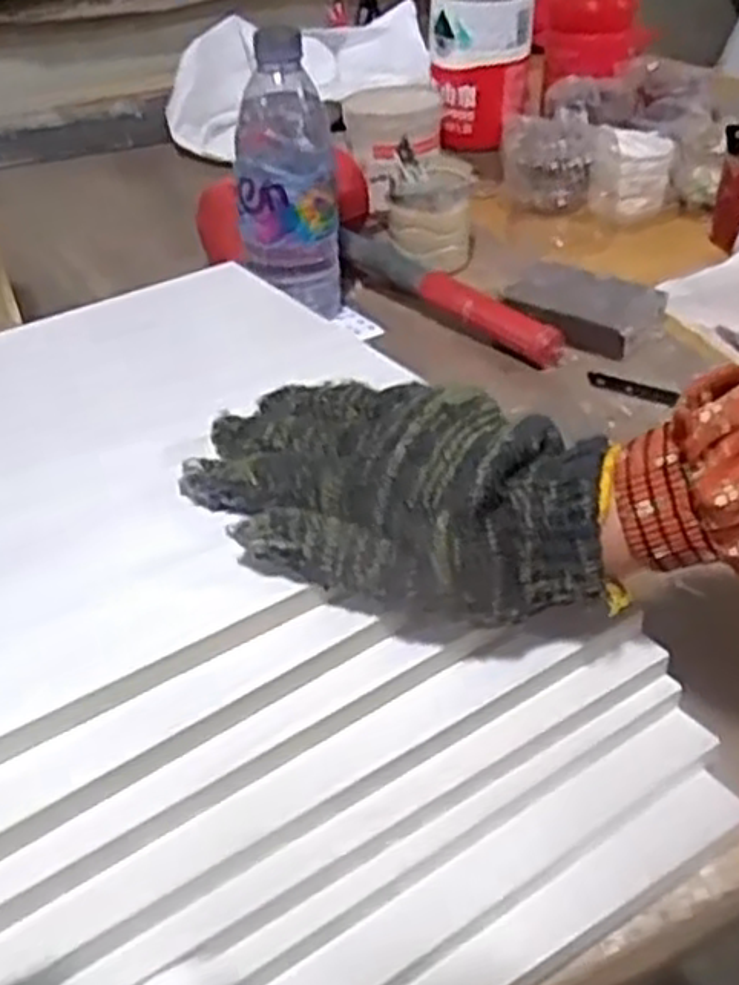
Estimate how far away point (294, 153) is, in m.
0.651
